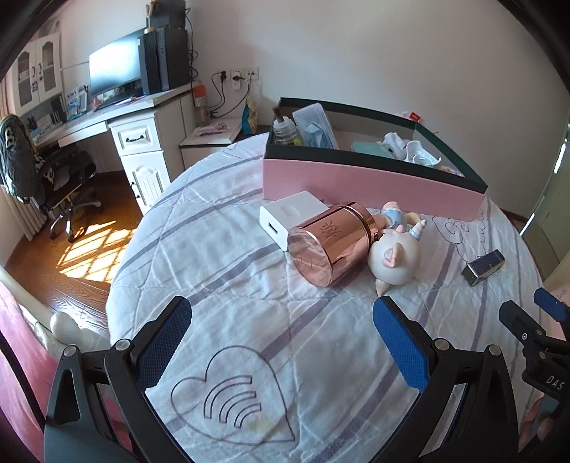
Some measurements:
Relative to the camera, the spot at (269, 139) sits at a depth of 0.19 m.
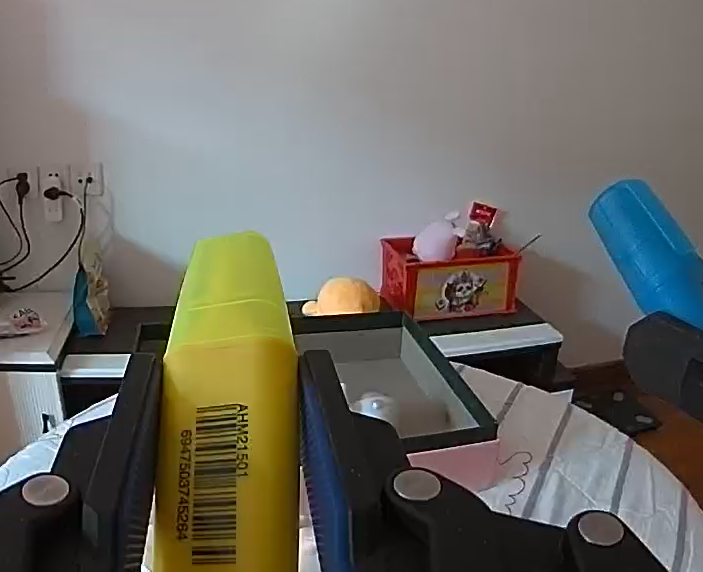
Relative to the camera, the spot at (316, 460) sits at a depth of 0.10 m.
